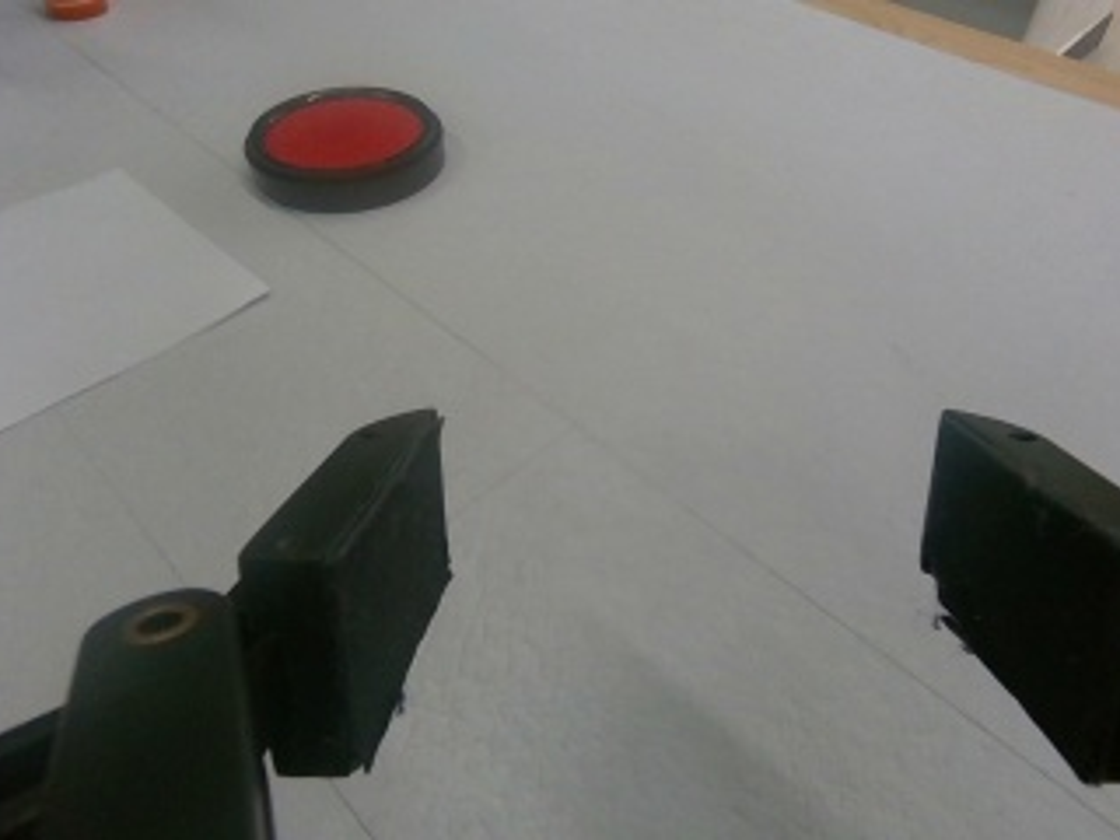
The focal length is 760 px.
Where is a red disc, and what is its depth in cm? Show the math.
Pixel: (337, 131)
Opposite edges: (267, 134), (421, 134)
Span in pixels = 421 − 267 = 154 px
True span ≈ 5.5 cm
Distance from the camera = focal length × true span / span in pixels = 760 × 5.5 / 154 = 27.1 cm
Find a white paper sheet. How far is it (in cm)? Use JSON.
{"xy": [43, 295], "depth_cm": 22.6}
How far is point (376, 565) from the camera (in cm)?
7.4
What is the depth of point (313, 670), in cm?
6.7
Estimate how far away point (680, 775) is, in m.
0.14
